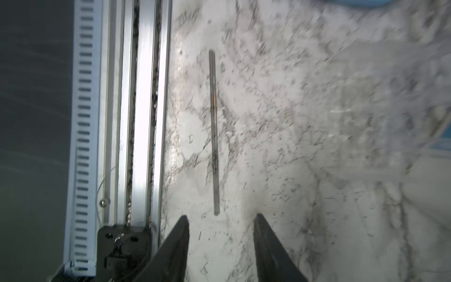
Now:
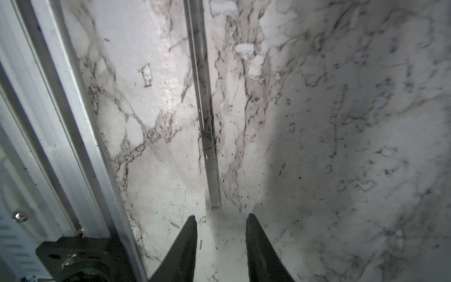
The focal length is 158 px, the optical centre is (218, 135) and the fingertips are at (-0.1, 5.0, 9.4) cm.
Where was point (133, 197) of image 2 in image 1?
[168, 197]
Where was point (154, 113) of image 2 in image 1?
[190, 153]
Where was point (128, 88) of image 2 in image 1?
[182, 142]
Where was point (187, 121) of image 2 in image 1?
[203, 158]
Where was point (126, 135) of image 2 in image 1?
[175, 162]
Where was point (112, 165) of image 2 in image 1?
[163, 177]
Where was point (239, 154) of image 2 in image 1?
[225, 176]
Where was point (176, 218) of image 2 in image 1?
[189, 213]
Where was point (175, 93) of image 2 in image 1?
[201, 146]
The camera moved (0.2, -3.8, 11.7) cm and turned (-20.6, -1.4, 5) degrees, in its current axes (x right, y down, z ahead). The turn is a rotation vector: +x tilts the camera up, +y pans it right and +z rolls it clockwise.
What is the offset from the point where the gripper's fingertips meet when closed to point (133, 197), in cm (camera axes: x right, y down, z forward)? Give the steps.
In image 1: (168, 197)
Lens distortion: small
Corrected for the turn = (168, 197) rotated by (20.6, 1.4, -5) degrees = (178, 141)
Disparity in y = 141 - 197 = -56 px
Pixels from centre = 141 - 135 = 6 px
Depth = (focal length × move down - pixels from centre × move ahead) / disparity = (158 × (-3.8) - 6 × 11.7) / (-56) = (-600.4 - 70.2) / (-56) = -670.6 / (-56) = 12.0 cm
Right of the camera ≈ -6.5 cm
Down from the camera ≈ 4.5 cm
From the fingertips = (right, down, depth) - fingertips = (-6.5, 4.5, 12.0) - (-0.1, 5.0, 9.4) = (-6.4, -0.5, 2.6) cm
If I closed now, would that point be between the fingertips? no
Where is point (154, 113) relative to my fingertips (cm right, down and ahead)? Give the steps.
In image 1: (190, 153)
Lens distortion: small
Corrected for the turn = (190, 153) rotated by (20.6, 1.4, -5) degrees = (193, 98)
Disparity in x = 193 - 154 = 39 px
Pixels from centre = 193 - 218 = -25 px
Depth = (focal length × move right - pixels from centre × move ahead) / disparity = (158 × 0.2 - (-25) × 11.7) / 39 = (31.6 - (-292.5)) / 39 = 324.1 / 39 = 8.3 cm
Right of the camera = (x - centre x) × depth / focal length = (154 - 218) × 8.3 / 158 = -3.4 cm
Down from the camera = (y - centre y) × depth / focal length = (113 - 135) × 8.3 / 158 = -1.2 cm
From the fingertips = (right, down, depth) - fingertips = (-3.4, -1.2, 8.3) - (-0.1, 5.0, 9.4) = (-3.3, -6.2, -1.1) cm
If I closed now, would that point be between the fingertips? no
